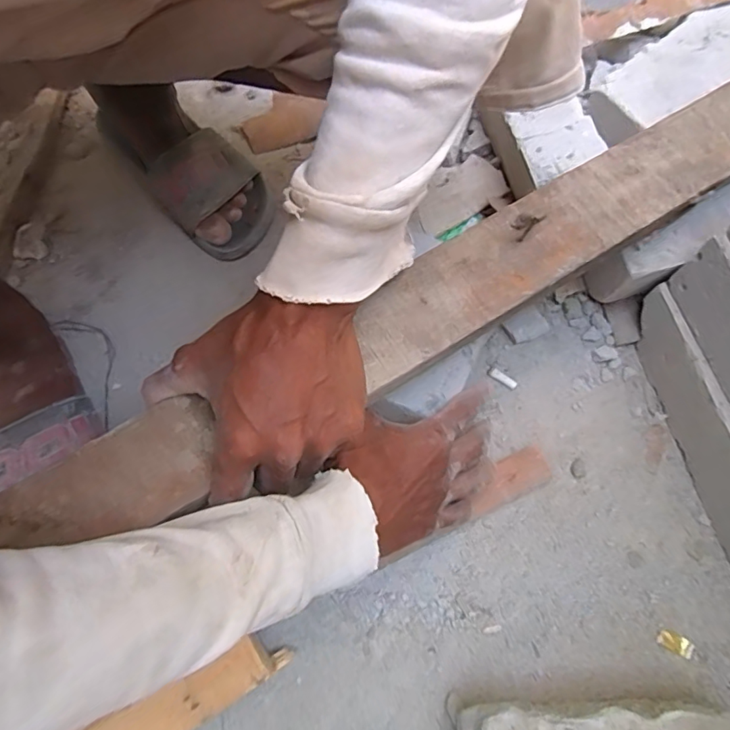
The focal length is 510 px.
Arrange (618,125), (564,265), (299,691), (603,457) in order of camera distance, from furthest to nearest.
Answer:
1. (618,125)
2. (603,457)
3. (299,691)
4. (564,265)

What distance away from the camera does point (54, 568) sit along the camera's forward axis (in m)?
0.22

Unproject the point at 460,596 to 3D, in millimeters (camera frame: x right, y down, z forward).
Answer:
(83, 200, 439)

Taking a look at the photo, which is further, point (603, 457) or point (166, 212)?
point (166, 212)

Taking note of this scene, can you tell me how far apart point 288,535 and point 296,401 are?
0.245ft

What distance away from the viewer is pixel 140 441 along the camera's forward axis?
32.5 centimetres

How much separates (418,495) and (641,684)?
261mm

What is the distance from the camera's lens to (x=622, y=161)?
0.40m

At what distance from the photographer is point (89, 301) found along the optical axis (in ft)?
1.84

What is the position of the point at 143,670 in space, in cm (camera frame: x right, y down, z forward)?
(-9.6, 13.2, 22.0)

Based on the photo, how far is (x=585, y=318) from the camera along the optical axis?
0.53 m

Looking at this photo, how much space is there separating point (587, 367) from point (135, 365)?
46.2cm

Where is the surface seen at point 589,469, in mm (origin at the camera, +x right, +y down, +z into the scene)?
(211, 98, 480)

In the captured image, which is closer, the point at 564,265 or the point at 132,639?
the point at 132,639

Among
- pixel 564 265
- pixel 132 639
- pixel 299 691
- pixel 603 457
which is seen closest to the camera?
pixel 132 639

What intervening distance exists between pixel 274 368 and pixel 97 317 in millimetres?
351

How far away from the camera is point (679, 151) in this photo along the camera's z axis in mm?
410

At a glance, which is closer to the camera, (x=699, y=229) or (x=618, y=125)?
(x=699, y=229)

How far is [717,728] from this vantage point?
33.9cm

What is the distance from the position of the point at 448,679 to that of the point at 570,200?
395 millimetres

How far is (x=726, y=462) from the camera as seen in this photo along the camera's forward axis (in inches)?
16.65

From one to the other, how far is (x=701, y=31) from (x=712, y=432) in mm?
467

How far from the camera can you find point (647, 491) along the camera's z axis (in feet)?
1.55
